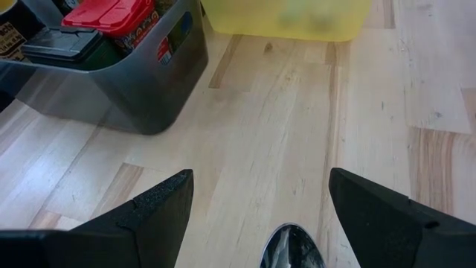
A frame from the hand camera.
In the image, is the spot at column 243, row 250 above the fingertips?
No.
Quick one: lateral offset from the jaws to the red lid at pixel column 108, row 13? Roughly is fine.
109 mm to the left.
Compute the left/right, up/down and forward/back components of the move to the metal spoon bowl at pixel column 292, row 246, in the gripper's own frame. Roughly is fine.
18 mm to the right, 45 mm down, 5 mm forward.
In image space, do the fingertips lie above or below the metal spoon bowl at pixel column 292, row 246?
Above.
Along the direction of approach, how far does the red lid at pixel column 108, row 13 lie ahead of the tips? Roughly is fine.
101 mm.
